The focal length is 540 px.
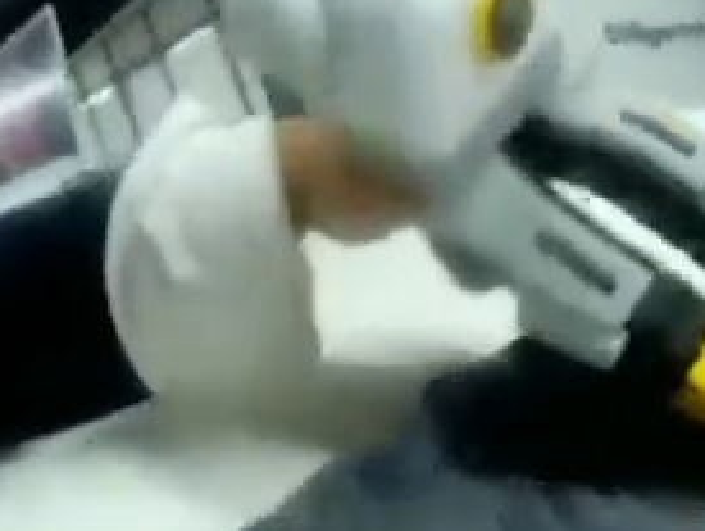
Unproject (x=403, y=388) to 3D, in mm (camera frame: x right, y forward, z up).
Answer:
(24, 235, -53)

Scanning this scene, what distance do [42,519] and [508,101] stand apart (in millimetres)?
234

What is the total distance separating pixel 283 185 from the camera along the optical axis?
0.617ft

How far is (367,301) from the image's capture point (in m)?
0.340

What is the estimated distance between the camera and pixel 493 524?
0.477 ft

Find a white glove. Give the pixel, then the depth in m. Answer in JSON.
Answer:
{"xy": [219, 257], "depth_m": 0.189}

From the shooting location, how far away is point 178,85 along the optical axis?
471.9cm

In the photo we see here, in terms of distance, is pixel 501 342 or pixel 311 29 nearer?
pixel 311 29

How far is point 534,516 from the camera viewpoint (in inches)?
5.70

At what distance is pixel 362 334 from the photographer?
0.299 m

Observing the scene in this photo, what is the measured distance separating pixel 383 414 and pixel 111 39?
5.865 metres

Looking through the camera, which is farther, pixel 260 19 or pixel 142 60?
pixel 142 60

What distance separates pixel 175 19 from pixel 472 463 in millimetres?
5129

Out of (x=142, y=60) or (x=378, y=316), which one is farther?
(x=142, y=60)

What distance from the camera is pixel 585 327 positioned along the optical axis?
13.9cm

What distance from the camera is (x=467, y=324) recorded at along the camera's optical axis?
28.2 cm

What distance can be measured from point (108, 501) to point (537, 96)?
220mm

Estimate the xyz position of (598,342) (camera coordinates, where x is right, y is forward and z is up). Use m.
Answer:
(0.068, 0.138, -0.018)
